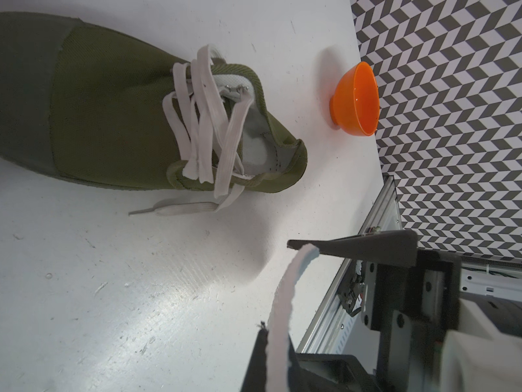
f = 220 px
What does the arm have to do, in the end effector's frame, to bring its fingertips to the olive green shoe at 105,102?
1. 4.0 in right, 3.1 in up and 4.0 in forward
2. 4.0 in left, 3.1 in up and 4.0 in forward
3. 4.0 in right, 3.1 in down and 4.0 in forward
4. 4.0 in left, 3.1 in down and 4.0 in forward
2.
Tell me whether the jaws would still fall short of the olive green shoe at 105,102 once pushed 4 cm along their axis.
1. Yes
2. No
1.
